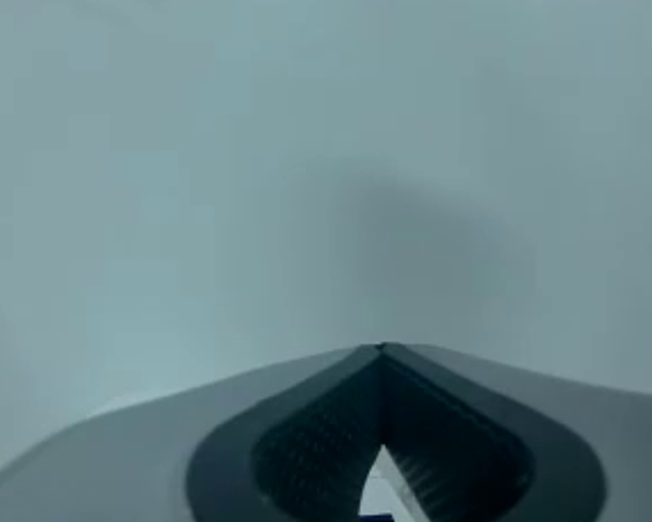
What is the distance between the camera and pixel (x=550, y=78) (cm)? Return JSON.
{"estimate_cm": 43.9}
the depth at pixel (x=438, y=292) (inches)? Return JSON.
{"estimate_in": 19.8}
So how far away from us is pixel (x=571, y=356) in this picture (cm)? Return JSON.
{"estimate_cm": 62.6}
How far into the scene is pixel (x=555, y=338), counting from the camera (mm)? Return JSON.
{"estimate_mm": 594}
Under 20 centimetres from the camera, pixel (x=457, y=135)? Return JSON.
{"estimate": false}
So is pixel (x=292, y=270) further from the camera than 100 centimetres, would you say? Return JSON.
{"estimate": false}
